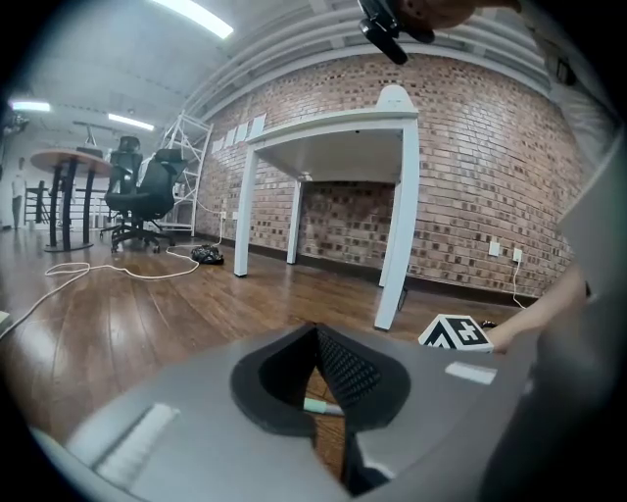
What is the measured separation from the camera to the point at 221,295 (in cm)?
52.6

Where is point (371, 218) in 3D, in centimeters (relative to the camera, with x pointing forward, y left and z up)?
(98.7, -41.2, 23.1)

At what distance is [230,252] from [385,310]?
55.06 inches

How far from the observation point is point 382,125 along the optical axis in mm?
394

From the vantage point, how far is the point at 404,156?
37.7cm

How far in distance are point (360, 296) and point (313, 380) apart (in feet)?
1.738

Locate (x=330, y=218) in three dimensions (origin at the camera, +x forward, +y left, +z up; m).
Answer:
(1.112, -0.134, 0.251)

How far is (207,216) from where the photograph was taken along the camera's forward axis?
1.858 metres

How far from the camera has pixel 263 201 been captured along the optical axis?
138.9 cm

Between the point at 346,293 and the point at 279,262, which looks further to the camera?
the point at 279,262

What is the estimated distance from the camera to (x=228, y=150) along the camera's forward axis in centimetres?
162.2

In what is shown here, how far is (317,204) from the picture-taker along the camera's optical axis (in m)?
1.148

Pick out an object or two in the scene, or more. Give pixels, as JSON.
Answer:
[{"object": "brick wall", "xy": [470, 175]}]

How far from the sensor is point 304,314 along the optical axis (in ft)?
1.656

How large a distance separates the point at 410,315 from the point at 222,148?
270.6cm

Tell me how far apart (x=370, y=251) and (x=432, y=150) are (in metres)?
0.879

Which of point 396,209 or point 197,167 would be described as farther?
point 197,167

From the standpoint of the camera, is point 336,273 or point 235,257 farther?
point 336,273
